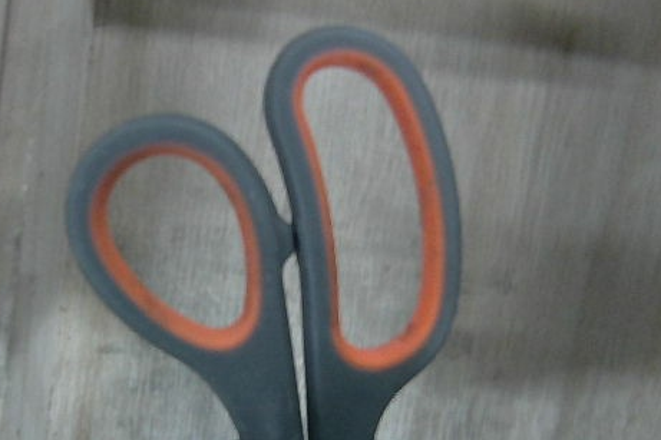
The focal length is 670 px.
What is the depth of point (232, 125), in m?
0.205
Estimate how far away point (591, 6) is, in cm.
19.8
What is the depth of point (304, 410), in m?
0.176
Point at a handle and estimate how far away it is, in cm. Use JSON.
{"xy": [353, 381], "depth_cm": 14.2}
